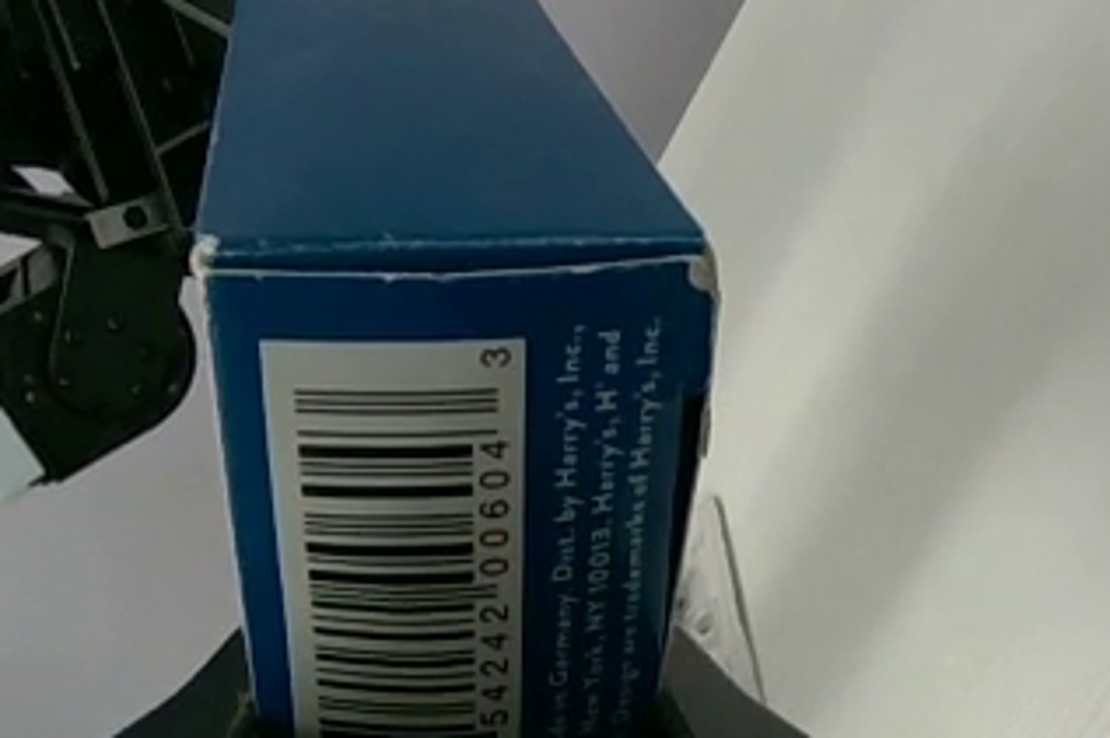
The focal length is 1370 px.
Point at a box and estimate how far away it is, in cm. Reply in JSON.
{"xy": [453, 274], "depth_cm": 8.7}
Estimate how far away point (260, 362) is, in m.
0.09
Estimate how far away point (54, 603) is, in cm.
82.5
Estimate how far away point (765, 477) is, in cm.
57.7
